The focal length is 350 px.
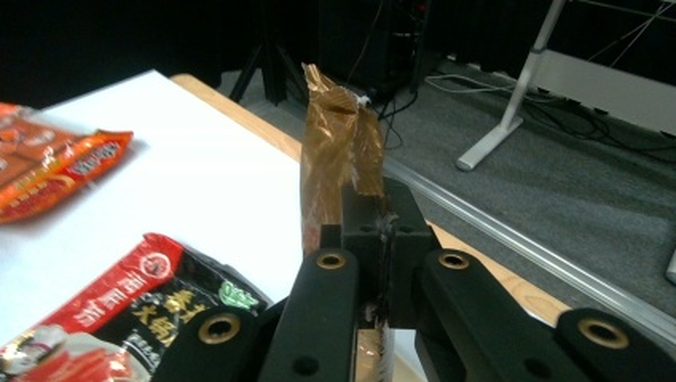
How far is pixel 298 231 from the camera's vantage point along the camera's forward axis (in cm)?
40.0

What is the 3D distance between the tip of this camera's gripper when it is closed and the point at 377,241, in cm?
3.2

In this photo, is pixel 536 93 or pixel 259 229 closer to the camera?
pixel 259 229

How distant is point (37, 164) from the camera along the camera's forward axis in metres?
0.448

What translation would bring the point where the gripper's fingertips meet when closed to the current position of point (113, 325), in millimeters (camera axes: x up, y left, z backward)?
(-110, 200, -182)

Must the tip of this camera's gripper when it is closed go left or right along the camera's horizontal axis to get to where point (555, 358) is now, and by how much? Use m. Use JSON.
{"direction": "right", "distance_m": 0.022}

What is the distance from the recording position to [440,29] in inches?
61.47

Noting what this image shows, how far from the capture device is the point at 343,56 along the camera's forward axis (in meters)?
1.504

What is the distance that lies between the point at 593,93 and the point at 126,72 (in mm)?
1732

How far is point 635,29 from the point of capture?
4.290 ft

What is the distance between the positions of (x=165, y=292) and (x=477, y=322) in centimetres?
33.9

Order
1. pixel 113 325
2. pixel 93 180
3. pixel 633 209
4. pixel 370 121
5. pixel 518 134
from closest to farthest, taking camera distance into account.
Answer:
pixel 370 121
pixel 113 325
pixel 93 180
pixel 633 209
pixel 518 134

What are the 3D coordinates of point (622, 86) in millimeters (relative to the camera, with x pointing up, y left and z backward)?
(368, -1011, -1219)

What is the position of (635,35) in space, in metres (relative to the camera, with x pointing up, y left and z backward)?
(0.588, -1.132, -1.309)

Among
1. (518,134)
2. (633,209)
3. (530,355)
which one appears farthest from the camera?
(518,134)

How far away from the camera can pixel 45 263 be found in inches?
14.37

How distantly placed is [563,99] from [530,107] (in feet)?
0.725

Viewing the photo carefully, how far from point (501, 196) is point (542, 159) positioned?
333 mm

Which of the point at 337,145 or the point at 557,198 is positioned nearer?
the point at 337,145

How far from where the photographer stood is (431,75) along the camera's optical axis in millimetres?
1981

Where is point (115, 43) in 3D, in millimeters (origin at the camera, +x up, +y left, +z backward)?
(504, 760, -1179)

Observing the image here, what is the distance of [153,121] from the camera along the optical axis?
1.791ft

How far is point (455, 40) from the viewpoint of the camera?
2.006 metres

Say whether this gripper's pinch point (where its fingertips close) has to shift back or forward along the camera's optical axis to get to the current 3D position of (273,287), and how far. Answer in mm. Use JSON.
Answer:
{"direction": "forward", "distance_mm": 238}

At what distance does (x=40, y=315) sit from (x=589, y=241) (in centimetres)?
144.1

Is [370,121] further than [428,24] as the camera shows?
No

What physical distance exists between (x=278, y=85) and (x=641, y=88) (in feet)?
4.713
